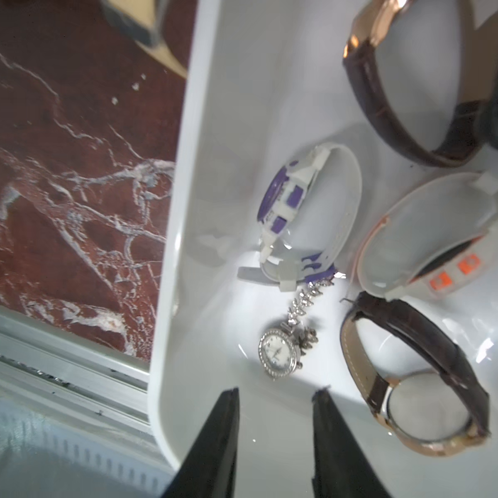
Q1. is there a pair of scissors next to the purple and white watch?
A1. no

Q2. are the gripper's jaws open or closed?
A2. open

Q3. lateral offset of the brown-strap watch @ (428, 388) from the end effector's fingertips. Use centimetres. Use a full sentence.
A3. The side offset from the fingertips to the brown-strap watch @ (428, 388) works out to 8.1cm right.

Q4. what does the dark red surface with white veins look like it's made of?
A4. marble or polished stone

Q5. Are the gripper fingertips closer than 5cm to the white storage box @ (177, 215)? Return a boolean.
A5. false

